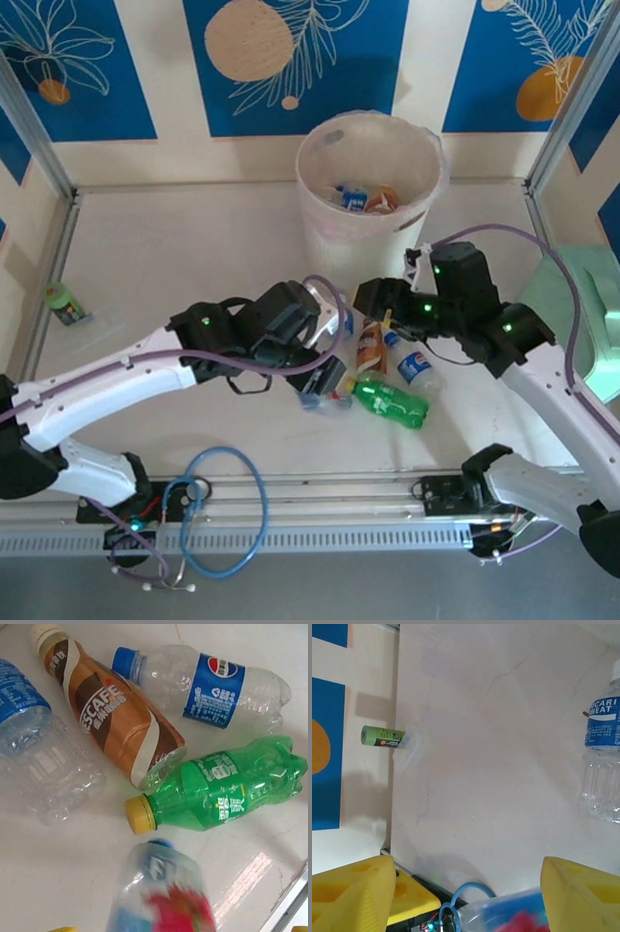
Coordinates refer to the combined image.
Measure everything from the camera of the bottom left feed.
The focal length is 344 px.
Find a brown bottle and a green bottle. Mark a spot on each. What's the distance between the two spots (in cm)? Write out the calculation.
Brown bottle: pixel (113, 709), depth ≈ 26.1 cm
Green bottle: pixel (235, 787), depth ≈ 27.2 cm
Offset in the image plane ≈ 11.2 cm
Depth offset = 27.2 - 26.1 = 1.1 cm
Straight-line distance = √(offset in the image plane² + depth offset²) = √(11.2² + 1.1²) = 11.3 cm
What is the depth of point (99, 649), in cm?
32.4
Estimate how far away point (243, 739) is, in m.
0.35
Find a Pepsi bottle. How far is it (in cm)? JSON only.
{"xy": [214, 682], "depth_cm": 28.5}
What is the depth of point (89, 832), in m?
0.30
